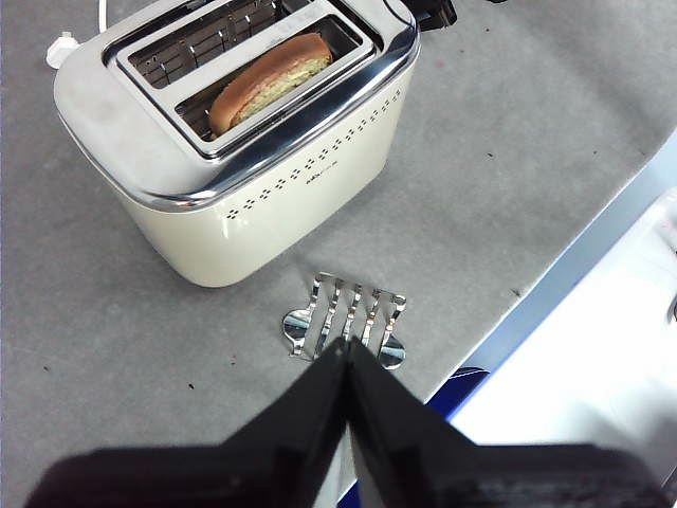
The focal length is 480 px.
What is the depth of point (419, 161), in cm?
53.1
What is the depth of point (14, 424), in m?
0.396
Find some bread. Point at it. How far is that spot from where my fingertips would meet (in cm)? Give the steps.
Where the fingertips would meet: pixel (346, 351), depth ≈ 13.3 cm
Bread: pixel (272, 79), depth ≈ 31.1 cm
Ahead = object depth - fingertip depth = 31.1 - 13.3 = 17.8 cm
Right of the fingertips ≈ -4.8 cm
Down from the fingertips ≈ -14.0 cm
Straight-line distance = √(ahead² + right² + down²) = √(17.8² + (-4.8)² + (-14.0)²) = 23.1 cm
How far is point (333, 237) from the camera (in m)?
0.487
